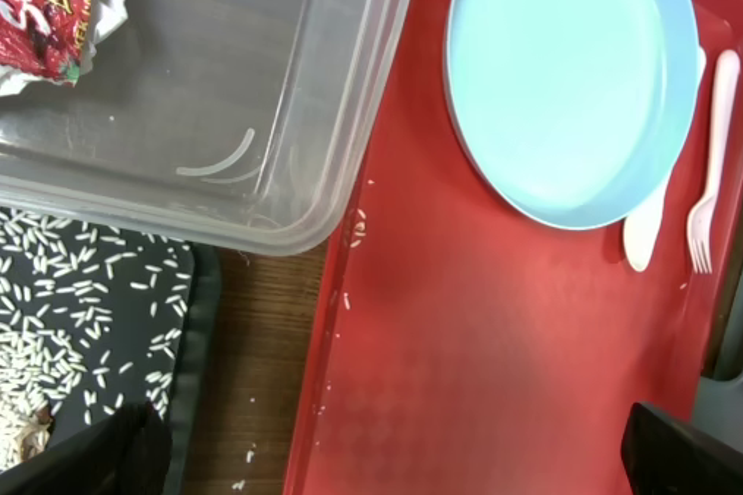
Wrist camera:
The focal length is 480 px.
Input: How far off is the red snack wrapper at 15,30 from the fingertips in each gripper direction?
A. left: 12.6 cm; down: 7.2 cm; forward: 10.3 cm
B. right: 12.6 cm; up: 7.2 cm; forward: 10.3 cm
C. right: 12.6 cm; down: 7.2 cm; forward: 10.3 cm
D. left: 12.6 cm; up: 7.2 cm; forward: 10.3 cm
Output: D
